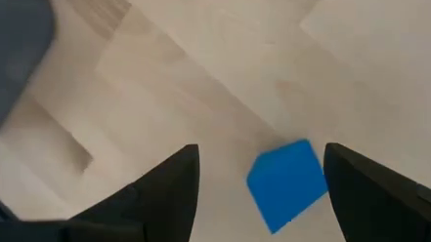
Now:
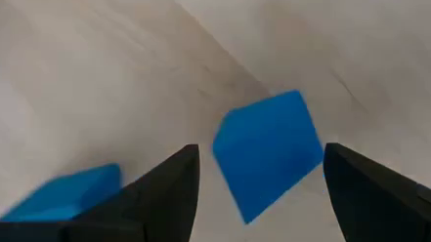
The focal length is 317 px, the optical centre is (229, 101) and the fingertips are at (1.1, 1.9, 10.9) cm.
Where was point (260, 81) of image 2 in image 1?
[279, 132]
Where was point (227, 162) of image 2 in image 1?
[257, 190]
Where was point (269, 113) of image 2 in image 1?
[285, 155]
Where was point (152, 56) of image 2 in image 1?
[202, 117]
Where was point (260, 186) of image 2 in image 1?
[281, 207]
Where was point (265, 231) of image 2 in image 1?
[287, 241]
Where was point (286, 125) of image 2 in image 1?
[299, 164]
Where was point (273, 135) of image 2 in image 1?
[288, 170]
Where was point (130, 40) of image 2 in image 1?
[187, 106]
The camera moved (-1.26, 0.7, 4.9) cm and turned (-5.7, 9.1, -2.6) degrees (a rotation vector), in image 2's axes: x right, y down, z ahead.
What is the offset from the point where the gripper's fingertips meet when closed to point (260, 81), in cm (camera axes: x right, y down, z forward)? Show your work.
Same point in image 1: (279, 132)
Lens distortion: small
Corrected for the turn = (279, 132) rotated by (5.7, -9.1, 2.6) degrees = (227, 101)
Disparity in x = 227 - 260 = -33 px
Pixels from centre = 227 - 229 = -2 px
Depth = (focal length · move right - pixels from centre · move ahead) / disparity = (317 · (-1.26) - (-2) · 4.9) / (-33) = (-399.42 - (-9.8)) / (-33) = -389.62 / (-33) = 11.8 cm
Right of the camera = (x - centre x) · depth / focal length = (260 - 229) · 11.8 / 317 = 1.2 cm
Down from the camera = (y - centre y) · depth / focal length = (81 - 101) · 11.8 / 317 = -0.7 cm
Offset = (right, down, depth) - fingertips = (1.2, -0.7, 11.8) - (1.1, 1.9, 10.9) = (0.1, -2.6, 0.9) cm
Is that point where the fingertips would close? no
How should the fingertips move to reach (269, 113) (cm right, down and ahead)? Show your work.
Same point in image 1: (285, 155)
Lens distortion: small
Corrected for the turn = (285, 155) rotated by (5.7, -9.1, 2.6) degrees = (232, 124)
Disparity in x = 232 - 269 = -37 px
Pixels from centre = 232 - 229 = 3 px
Depth = (focal length · move right - pixels from centre · move ahead) / disparity = (317 · (-1.26) - 3 · 4.9) / (-37) = (-399.42 - 14.7) / (-37) = -414.12 / (-37) = 11.2 cm
Right of the camera = (x - centre x) · depth / focal length = (269 - 229) · 11.2 / 317 = 1.4 cm
Down from the camera = (y - centre y) · depth / focal length = (113 - 101) · 11.2 / 317 = 0.4 cm
Offset = (right, down, depth) - fingertips = (1.4, 0.4, 11.2) - (1.1, 1.9, 10.9) = (0.3, -1.5, 0.3) cm
Is that point where the fingertips would close? maybe
